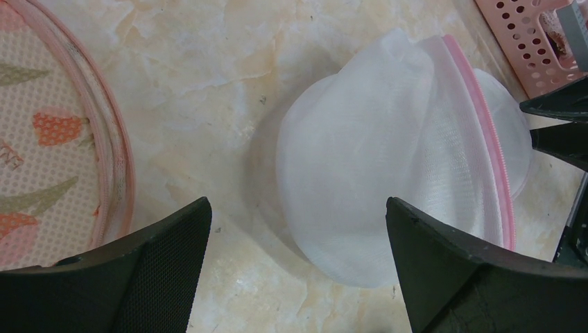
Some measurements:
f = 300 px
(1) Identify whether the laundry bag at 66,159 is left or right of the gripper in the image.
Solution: left
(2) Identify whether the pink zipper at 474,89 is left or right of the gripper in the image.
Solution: right
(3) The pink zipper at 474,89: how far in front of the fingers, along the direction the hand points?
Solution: 4.9 centimeters
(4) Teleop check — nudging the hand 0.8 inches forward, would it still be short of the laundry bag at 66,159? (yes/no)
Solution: no
